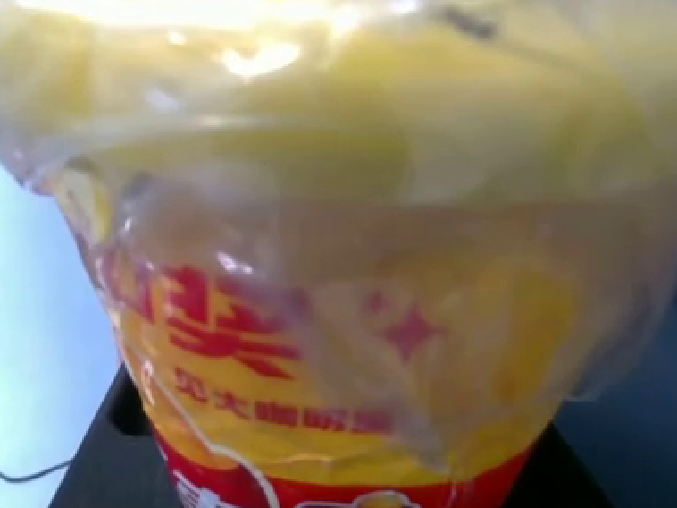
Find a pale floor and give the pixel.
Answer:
(40, 355)

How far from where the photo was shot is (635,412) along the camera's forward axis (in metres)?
0.311

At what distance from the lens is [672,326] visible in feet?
1.128

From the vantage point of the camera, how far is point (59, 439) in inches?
41.96

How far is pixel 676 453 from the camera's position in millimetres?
295
